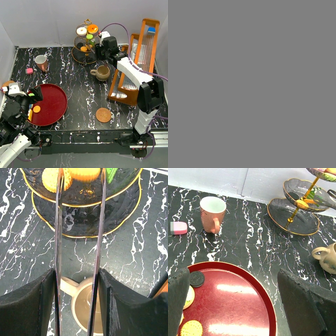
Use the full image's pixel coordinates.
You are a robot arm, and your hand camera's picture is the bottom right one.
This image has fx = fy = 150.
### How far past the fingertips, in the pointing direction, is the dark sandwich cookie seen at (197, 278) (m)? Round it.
0.13

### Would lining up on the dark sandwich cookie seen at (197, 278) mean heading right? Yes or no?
No

